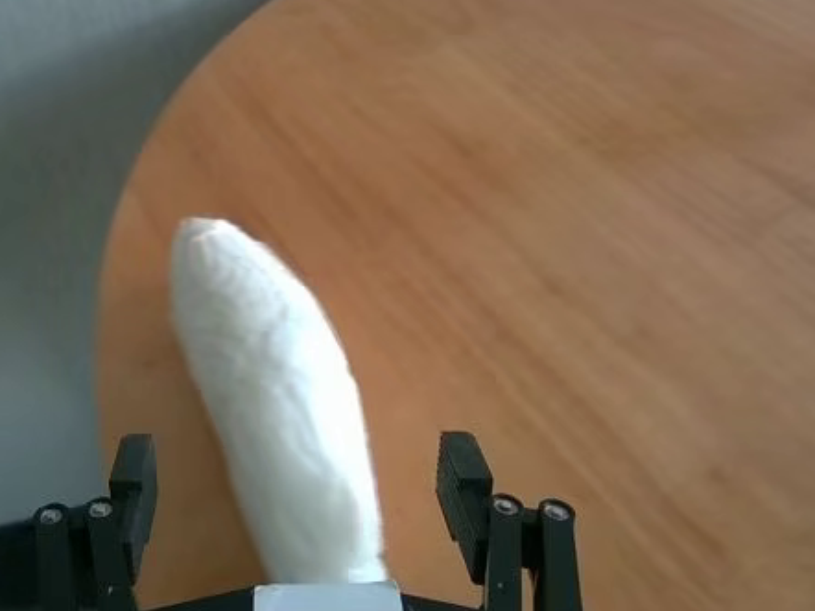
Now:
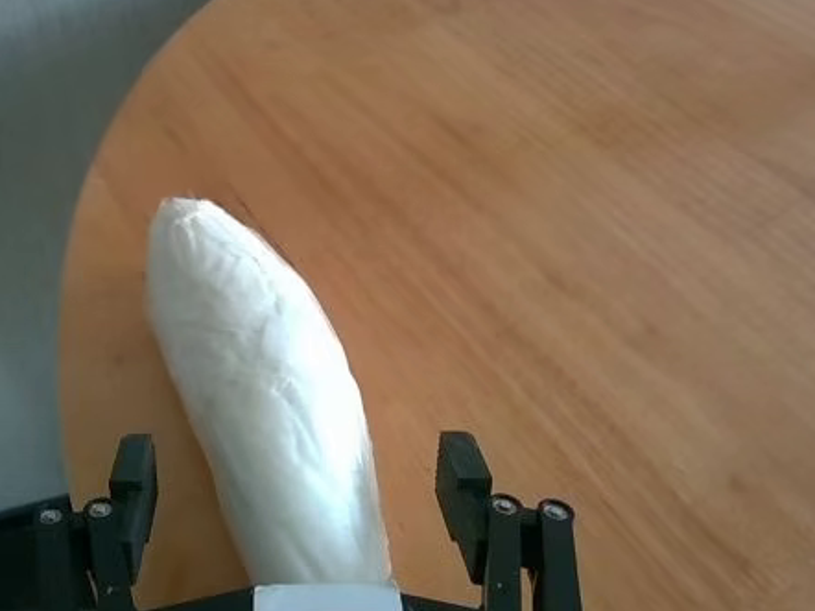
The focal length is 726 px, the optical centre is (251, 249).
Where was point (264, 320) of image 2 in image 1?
[271, 326]
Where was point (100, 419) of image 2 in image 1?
[132, 416]
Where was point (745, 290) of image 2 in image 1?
[735, 294]
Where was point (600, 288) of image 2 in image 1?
[594, 293]
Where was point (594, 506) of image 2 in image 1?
[579, 495]
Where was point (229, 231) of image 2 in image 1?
[240, 247]
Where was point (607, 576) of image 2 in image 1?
[588, 558]
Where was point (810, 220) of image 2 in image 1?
[804, 225]
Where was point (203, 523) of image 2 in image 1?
[222, 507]
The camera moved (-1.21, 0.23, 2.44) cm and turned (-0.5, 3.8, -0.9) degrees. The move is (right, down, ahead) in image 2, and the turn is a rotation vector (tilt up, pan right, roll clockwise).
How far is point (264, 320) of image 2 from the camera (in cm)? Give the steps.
Same point in image 1: (271, 326)
Lens distortion: small
With the camera's turn undone = (271, 326) rotated by (0.5, -3.8, 0.9) degrees = (222, 320)
Parallax in x = 222 − 264 = -42 px
Pixels from centre = 222 − 251 = -29 px
Depth = (focal length × move right − pixels from centre × move ahead) ÷ parallax = (726 × (-1.21) − (-29) × 2.44) ÷ (-42) = (-878.46 − (-70.76)) ÷ (-42) = -807.7 ÷ (-42) = 19.2 cm
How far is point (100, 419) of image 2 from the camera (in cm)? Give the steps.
Same point in image 1: (132, 416)
Lens distortion: small
With the camera's turn undone = (132, 416) rotated by (0.5, -3.8, 0.9) degrees = (80, 409)
Parallax in x = 80 − 100 = -20 px
Pixels from centre = 80 − 251 = -171 px
Depth = (focal length × move right − pixels from centre × move ahead) ÷ parallax = (726 × (-1.21) − (-171) × 2.44) ÷ (-20) = (-878.46 − (-417.24)) ÷ (-20) = -461.22 ÷ (-20) = 23.1 cm
